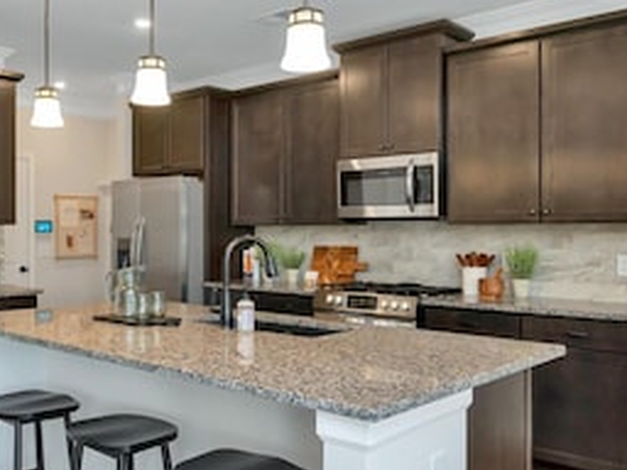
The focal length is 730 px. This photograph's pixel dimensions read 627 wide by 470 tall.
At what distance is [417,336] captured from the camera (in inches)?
112

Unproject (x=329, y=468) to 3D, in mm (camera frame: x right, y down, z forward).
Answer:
(30, 564, 1759)

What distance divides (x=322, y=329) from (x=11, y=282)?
14.4 feet

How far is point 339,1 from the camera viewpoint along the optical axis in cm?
433

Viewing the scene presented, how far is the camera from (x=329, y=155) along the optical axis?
17.4ft

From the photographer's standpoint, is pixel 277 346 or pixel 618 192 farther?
pixel 618 192

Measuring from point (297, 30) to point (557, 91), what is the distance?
2.32 metres

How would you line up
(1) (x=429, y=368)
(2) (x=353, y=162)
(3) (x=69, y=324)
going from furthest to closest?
(2) (x=353, y=162) > (3) (x=69, y=324) > (1) (x=429, y=368)

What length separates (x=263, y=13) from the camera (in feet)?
14.9

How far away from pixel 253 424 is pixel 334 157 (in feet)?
9.94

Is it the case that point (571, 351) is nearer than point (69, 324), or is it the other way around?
point (69, 324)

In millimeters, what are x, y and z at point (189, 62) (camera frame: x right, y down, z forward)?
(-1014, -1387, 5772)

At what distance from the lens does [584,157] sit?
13.6 ft

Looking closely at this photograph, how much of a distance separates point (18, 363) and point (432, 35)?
3.09 meters

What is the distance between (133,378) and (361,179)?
2487 millimetres

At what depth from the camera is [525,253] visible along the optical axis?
4516mm

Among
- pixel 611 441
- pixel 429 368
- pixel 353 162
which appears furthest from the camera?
pixel 353 162

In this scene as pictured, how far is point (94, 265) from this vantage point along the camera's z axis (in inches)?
284

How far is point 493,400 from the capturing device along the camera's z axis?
2.36 m

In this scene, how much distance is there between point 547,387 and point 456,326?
563mm

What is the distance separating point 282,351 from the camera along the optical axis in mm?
2370

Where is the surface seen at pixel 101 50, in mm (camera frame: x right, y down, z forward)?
(-1595, -1380, 5277)

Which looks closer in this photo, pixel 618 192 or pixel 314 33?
pixel 314 33
